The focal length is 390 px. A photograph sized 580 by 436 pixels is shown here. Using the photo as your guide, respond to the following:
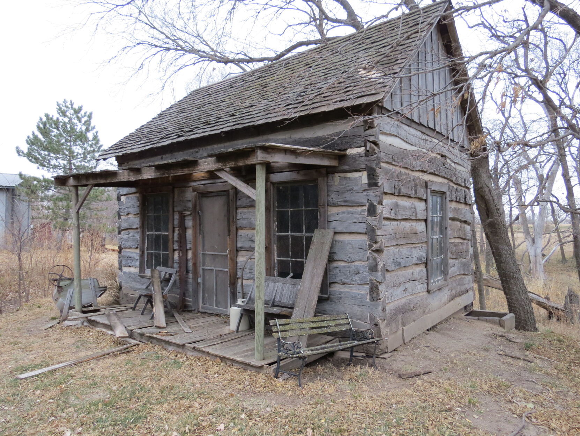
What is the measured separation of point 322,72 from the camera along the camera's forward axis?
21.7 feet

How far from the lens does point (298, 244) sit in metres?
5.79

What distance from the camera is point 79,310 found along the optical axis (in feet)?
24.4

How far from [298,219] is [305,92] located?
2.06m

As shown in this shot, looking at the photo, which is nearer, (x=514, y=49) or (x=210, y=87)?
(x=514, y=49)

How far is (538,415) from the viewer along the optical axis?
144 inches

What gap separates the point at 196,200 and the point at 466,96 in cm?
471

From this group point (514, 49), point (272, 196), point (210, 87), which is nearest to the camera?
point (514, 49)

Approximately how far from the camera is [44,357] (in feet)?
17.4

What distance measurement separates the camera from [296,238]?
5.81 m

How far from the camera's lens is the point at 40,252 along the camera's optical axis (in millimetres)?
11414

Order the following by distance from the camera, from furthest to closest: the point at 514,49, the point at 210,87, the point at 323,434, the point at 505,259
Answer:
the point at 210,87, the point at 505,259, the point at 514,49, the point at 323,434

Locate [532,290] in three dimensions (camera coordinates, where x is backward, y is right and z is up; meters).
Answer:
(-11.09, 6.91, -2.05)

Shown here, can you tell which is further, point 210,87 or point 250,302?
point 210,87

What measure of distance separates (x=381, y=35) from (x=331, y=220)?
146 inches

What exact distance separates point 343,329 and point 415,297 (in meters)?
1.60

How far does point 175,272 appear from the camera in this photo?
703 cm

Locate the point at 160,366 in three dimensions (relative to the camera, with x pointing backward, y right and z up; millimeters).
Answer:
(-4816, -1601, -1837)

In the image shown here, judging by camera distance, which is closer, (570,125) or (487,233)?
(570,125)

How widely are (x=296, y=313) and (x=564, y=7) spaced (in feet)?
15.7

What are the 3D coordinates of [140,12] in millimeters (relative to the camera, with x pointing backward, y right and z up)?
(-8867, -3401, 4671)

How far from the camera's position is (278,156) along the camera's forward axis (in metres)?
4.54

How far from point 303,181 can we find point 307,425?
3.33 metres
